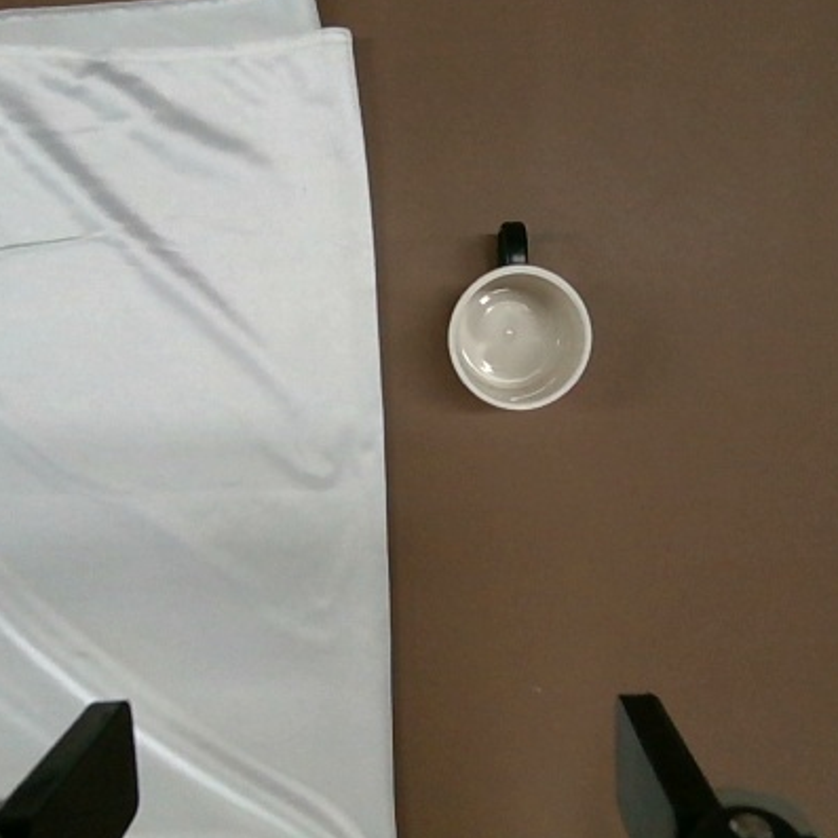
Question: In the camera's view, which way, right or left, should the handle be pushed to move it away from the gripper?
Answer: right

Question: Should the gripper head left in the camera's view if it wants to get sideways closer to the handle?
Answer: no

